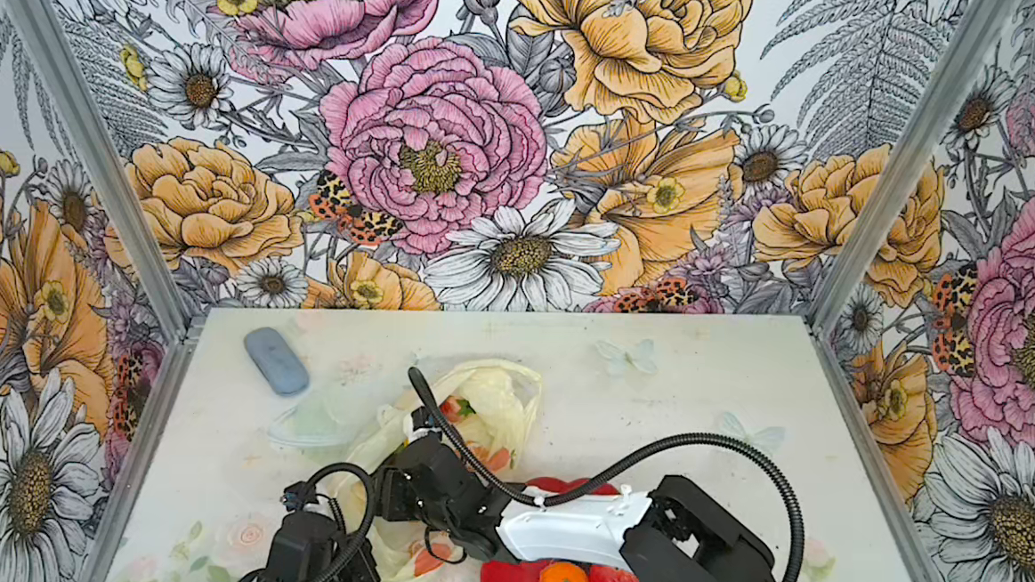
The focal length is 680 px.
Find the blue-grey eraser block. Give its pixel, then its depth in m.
(267, 348), 1.156 m
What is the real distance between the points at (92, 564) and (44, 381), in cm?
28.3
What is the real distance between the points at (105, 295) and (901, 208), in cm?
124.6
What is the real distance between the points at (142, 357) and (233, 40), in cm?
54.8
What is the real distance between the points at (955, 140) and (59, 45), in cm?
121.6
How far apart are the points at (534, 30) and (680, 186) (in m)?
0.342
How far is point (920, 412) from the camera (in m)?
1.015
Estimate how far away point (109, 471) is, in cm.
106.1
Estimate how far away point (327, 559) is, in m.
0.692
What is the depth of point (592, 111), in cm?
97.8
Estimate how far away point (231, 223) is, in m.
1.123
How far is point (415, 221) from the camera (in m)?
1.115
